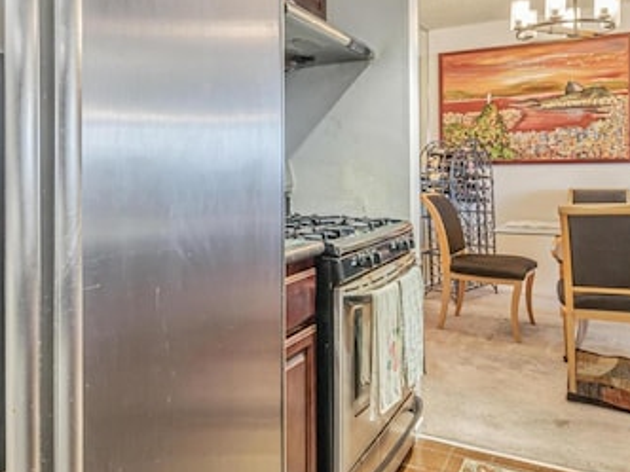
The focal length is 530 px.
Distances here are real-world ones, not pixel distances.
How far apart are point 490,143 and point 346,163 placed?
3.15 meters

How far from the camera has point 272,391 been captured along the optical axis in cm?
116

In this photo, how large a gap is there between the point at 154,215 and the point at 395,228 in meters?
1.47

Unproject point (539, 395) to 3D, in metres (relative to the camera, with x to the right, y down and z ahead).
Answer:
(1.12, 0.78, 2.81)

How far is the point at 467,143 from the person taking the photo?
5.19 meters

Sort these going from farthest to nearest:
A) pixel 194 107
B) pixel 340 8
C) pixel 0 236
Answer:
pixel 340 8 > pixel 194 107 > pixel 0 236

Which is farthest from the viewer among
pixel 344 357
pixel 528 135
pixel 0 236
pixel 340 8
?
pixel 528 135

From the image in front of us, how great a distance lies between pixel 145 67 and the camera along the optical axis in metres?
0.71

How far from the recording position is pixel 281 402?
1.21m

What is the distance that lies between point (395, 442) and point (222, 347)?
1.35m

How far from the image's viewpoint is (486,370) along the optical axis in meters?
3.12

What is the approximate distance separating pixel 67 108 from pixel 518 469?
7.14 ft

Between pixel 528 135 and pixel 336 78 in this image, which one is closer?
pixel 336 78

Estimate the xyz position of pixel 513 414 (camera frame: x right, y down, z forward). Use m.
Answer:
(0.91, 0.81, 2.61)

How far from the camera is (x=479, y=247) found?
515 cm

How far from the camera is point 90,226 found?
634 millimetres

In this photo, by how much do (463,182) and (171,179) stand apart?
15.2 feet

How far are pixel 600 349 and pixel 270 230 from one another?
3107mm

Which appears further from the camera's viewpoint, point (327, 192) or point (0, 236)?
point (327, 192)

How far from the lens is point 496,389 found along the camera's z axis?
9.45 ft

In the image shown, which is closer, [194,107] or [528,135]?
[194,107]

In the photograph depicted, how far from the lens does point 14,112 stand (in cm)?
56

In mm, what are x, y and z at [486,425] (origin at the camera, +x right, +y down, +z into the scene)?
(757, 824, 2504)
